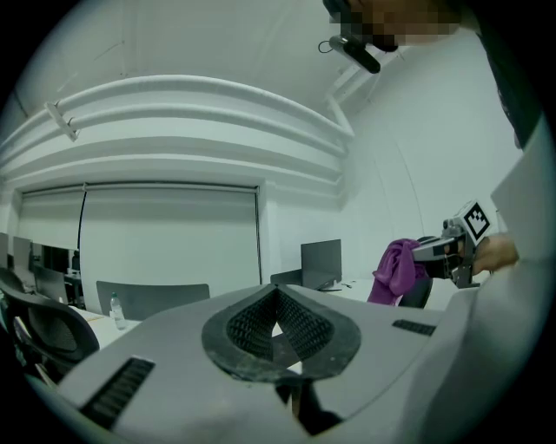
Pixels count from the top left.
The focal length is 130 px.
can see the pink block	false
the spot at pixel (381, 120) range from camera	1065 millimeters
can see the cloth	true
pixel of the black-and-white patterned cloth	not in this picture
